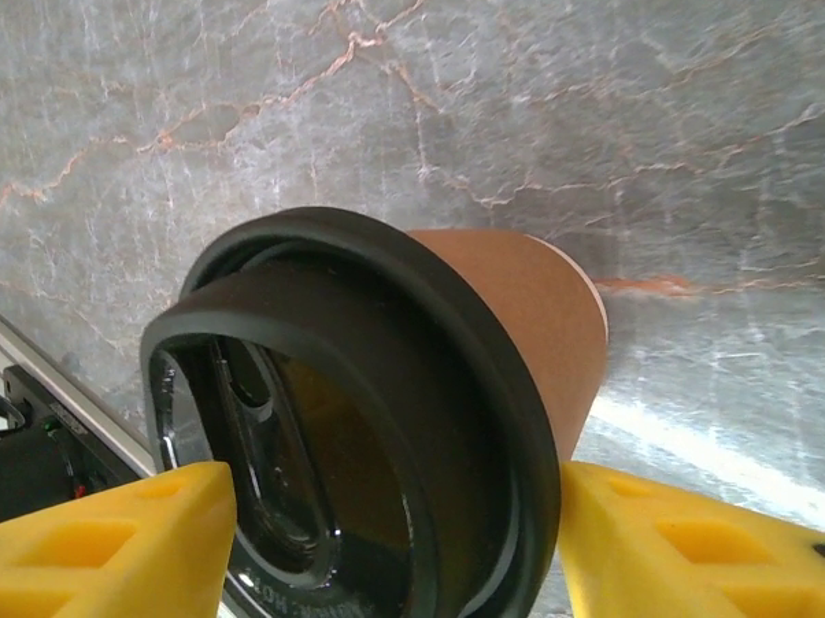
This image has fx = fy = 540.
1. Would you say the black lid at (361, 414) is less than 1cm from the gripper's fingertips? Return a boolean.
false
